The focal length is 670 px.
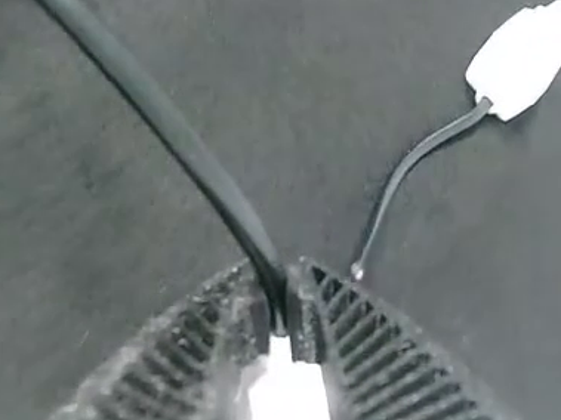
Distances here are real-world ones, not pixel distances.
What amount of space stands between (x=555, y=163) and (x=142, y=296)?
0.640ft

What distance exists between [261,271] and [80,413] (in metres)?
0.04

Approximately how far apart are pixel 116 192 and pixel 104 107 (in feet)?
0.08

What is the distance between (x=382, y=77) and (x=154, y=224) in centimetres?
11.3

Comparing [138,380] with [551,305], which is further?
[551,305]

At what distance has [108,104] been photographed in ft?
0.63

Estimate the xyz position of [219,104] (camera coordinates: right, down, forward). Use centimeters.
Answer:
(-1.9, -3.3, 20.9)

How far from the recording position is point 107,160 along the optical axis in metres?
0.18

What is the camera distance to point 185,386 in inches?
3.86

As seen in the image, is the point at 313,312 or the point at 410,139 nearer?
the point at 313,312

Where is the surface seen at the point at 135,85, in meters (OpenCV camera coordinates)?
(-0.023, -0.020, 0.110)

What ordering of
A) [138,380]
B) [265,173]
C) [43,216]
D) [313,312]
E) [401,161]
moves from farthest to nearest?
[401,161] → [265,173] → [43,216] → [313,312] → [138,380]

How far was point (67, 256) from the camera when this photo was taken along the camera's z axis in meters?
0.17

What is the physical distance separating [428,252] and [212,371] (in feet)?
0.47

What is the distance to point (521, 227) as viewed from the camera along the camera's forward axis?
0.849 ft

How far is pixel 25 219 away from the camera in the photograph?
0.17 m

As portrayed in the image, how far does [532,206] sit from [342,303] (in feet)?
0.57

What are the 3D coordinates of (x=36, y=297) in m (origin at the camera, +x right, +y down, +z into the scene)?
(-0.057, 0.020, 0.163)

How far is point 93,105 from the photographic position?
0.19 m

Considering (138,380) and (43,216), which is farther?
(43,216)

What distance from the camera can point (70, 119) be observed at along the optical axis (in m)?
0.18

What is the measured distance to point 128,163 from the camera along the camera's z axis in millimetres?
187

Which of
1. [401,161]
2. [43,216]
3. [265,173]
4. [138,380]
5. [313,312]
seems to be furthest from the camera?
[401,161]
